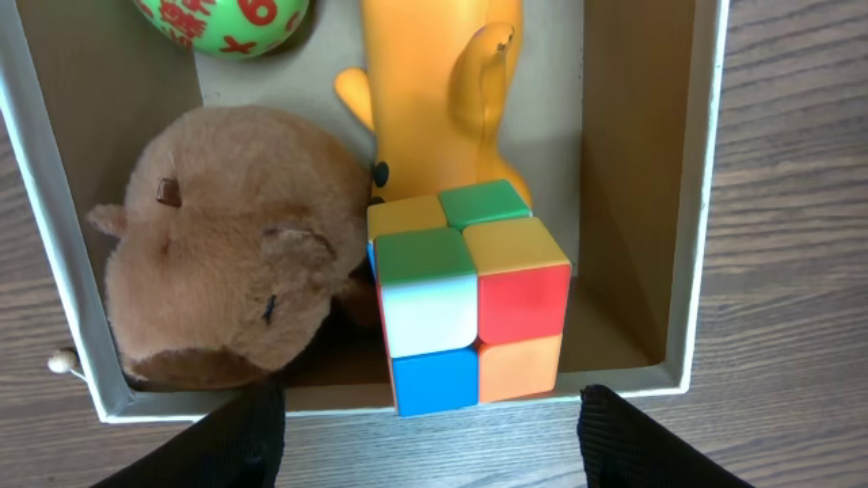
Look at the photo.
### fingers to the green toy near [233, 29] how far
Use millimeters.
143 mm

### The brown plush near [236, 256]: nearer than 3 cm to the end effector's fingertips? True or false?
False

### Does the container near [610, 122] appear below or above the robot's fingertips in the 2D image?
Above

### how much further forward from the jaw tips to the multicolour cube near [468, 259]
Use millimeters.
30 mm

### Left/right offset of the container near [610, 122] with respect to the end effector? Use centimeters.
Right 7.2 cm

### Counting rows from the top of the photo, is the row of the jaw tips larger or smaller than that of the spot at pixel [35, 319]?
Larger

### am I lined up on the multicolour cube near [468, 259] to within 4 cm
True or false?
True

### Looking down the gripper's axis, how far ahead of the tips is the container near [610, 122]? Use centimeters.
11.2 cm

